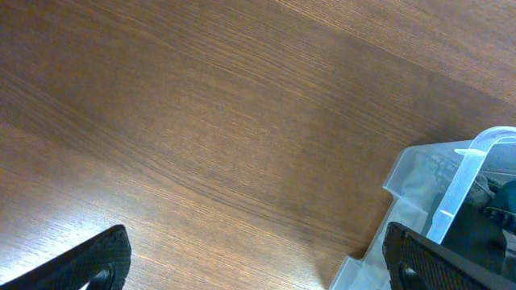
the container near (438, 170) left or right of hand	right
the container along-axis offset from the jaw tips (metres)	0.169
